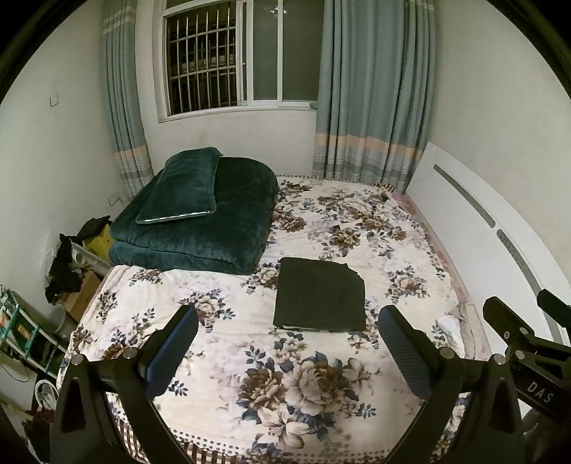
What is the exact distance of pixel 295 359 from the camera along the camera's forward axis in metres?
0.632

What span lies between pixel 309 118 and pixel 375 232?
1.067 metres

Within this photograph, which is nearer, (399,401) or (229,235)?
(399,401)

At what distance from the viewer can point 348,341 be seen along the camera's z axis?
0.684 m

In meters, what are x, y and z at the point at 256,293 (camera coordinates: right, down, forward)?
(-0.131, 0.215, 0.830)

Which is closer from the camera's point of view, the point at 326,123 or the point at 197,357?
the point at 197,357

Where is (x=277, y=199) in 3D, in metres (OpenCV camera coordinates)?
(-0.074, -0.246, 1.343)

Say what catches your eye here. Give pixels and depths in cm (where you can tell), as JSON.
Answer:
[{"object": "floral bedspread", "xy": [321, 386], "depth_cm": 56.5}, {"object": "matching pillow", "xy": [182, 191], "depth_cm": 96.0}, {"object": "dark folded garment", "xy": [320, 294], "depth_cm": 72.3}, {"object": "folded dark green quilt", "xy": [228, 228], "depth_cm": 89.8}, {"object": "white headboard", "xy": [475, 228], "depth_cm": 85.8}, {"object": "barred window", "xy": [221, 57]}]

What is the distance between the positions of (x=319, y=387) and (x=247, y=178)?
104.9cm

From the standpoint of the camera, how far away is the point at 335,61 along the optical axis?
110.6cm

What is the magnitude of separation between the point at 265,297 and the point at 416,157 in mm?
1628

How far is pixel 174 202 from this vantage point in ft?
3.019

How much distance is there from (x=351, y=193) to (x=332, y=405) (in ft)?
4.192

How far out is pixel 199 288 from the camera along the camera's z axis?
82.7cm

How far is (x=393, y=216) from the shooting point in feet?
4.107

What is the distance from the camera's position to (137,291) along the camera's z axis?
78.4 centimetres

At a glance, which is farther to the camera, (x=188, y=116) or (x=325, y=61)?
(x=188, y=116)

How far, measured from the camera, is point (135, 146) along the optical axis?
4.787ft
